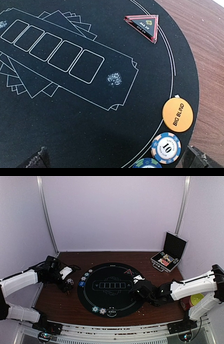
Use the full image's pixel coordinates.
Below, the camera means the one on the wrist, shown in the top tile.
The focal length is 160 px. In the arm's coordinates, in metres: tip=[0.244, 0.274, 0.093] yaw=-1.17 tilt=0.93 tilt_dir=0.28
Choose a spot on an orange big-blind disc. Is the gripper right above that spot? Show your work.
Orange big-blind disc: pixel (178, 114)
Where the gripper would land: (106, 157)
Offset right in the image: about 0.096 m
Offset up in the image: about 0.052 m
Image right, in the arm's axes = (cos(yaw), sin(yaw)) = (cos(-1.17), sin(-1.17)) = (0.390, -0.921)
Image up, in the arm's axes = (-sin(yaw), cos(yaw)) = (0.921, 0.390)
Move = offset right * image right + offset up * image up = 0.096 * (0.390, -0.921) + 0.052 * (0.921, 0.390) = (0.085, -0.068) m
Goal = tip + move = (0.244, 0.274) + (0.085, -0.068) = (0.329, 0.206) m
Length of the move = sqrt(0.085^2 + (-0.068)^2) = 0.109 m
Lined up (within 0.02 m)? 0.109 >= 0.02, so no
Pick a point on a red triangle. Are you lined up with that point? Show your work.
Red triangle: pixel (142, 25)
Where the gripper would land: (106, 157)
Offset right in the image: about 0.056 m
Offset up in the image: about 0.203 m
Image right, in the arm's axes = (cos(yaw), sin(yaw)) = (cos(-1.17), sin(-1.17)) = (0.390, -0.921)
Image up, in the arm's axes = (-sin(yaw), cos(yaw)) = (0.921, 0.390)
Move = offset right * image right + offset up * image up = 0.056 * (0.390, -0.921) + 0.203 * (0.921, 0.390) = (0.209, 0.028) m
Goal = tip + move = (0.244, 0.274) + (0.209, 0.028) = (0.453, 0.302) m
Length of the move = sqrt(0.209^2 + 0.028^2) = 0.211 m
Lined up (within 0.02 m)? 0.211 >= 0.02, so no
